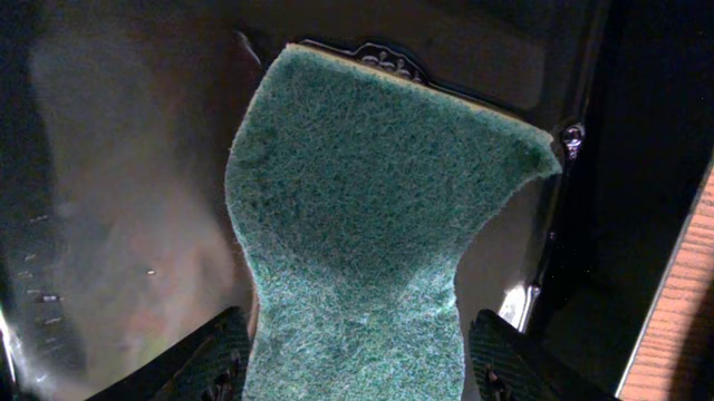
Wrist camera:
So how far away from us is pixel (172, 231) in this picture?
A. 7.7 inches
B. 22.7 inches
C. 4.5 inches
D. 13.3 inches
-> C
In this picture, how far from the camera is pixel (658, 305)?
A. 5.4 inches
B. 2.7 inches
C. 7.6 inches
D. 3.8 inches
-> A
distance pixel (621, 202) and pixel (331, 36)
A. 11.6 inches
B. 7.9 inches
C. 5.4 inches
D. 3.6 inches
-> D
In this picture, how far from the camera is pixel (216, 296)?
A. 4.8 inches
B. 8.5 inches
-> A
